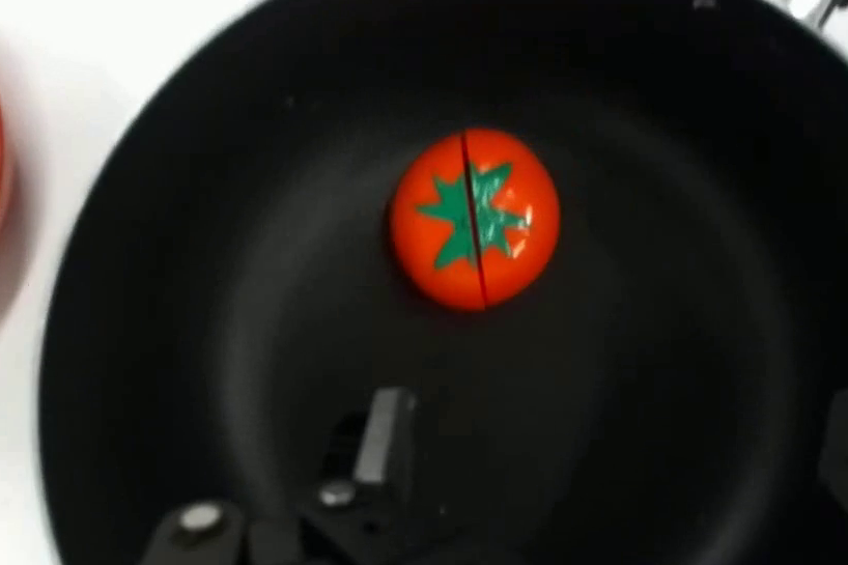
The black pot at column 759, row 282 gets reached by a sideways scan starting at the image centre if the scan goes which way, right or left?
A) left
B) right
B) right

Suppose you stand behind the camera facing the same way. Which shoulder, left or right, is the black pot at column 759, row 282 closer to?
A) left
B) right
B) right

